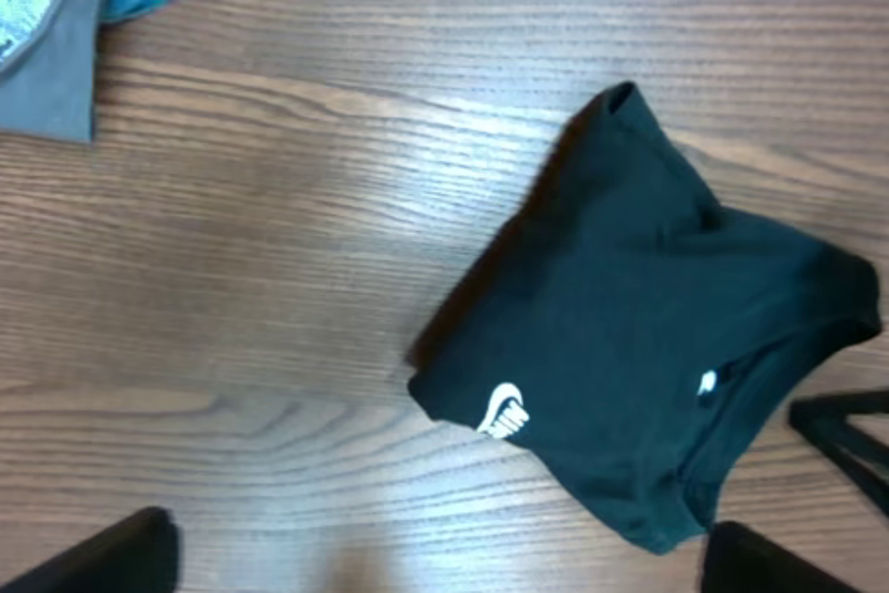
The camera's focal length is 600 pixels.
Prompt: After going 10cm forward, am I still short of the black garment near (664,308)? Return a boolean.
Response: True

Prompt: How far should the hand move laterally to line up with the black garment near (664,308)? Report lengths in cm.
Response: right: 11.8

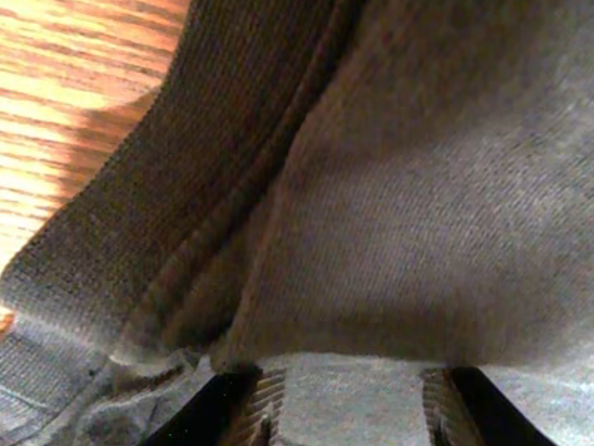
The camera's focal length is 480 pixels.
Prompt: How far should the hand move laterally to line up with the cloth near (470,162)? Report lengths in cm.
Response: right: 1.9

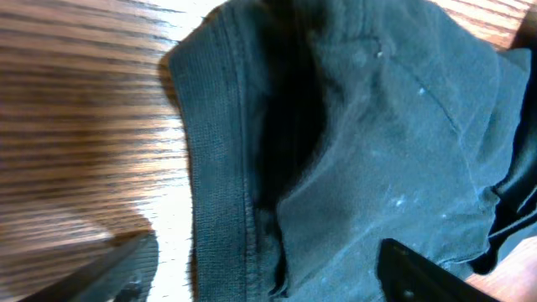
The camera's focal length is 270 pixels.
Prompt: How far should the hand move laterally to line up with the dark cloth near (351,101)? Report lengths in cm.
Response: right: 2.6

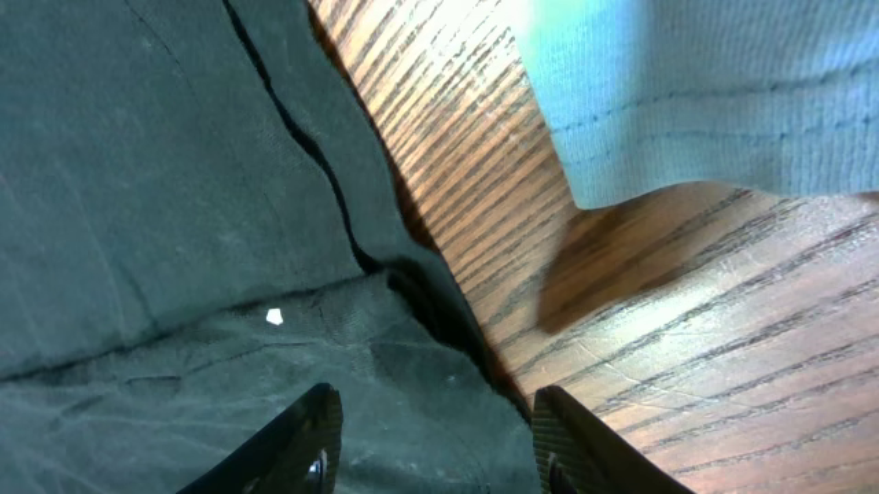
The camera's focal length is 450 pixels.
Prompt: How far should the hand move laterally to line up with the cloth near (199,213)? Report lengths in cm.
Response: left: 6.5

